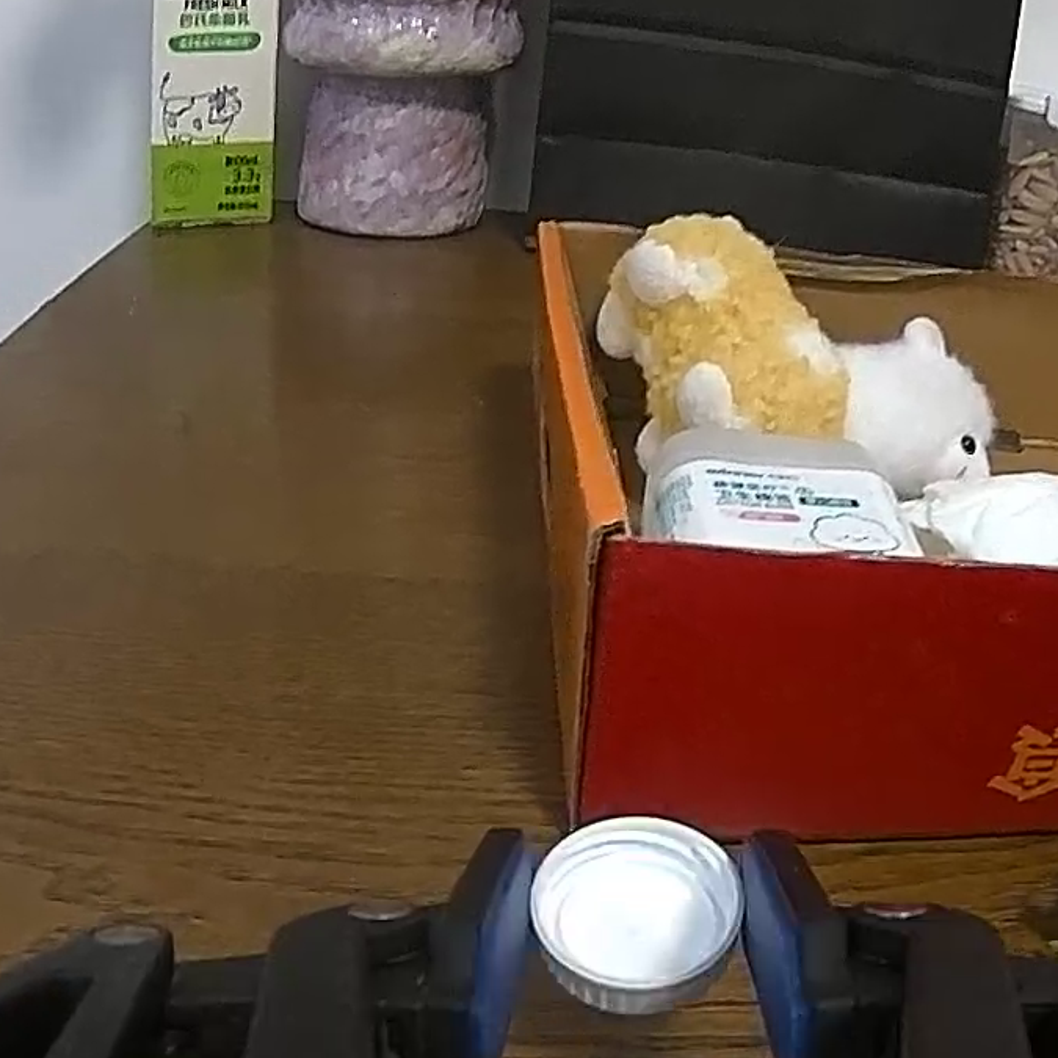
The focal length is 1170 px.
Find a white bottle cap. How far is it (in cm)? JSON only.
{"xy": [634, 917], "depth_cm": 14.1}
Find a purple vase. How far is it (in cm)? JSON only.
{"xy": [398, 24], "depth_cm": 55.2}
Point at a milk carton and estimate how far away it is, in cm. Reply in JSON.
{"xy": [217, 24], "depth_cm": 56.7}
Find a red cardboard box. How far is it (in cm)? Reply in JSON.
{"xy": [963, 681], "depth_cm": 21.9}
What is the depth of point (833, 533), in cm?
26.9
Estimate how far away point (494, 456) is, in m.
0.393
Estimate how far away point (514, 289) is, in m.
0.561
